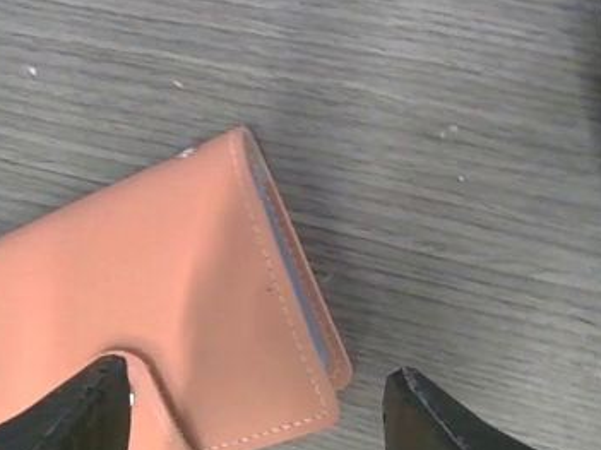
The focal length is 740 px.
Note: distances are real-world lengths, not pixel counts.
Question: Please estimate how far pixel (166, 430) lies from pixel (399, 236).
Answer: about 7.7 cm

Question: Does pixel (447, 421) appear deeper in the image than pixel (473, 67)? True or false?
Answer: false

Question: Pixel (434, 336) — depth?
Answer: about 19.1 cm

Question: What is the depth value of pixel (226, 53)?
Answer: about 20.1 cm

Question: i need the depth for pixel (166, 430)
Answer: about 18.3 cm

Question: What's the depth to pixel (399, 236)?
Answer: about 19.3 cm

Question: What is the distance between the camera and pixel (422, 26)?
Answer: about 19.0 cm

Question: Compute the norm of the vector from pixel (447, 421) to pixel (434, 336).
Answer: about 8.4 cm

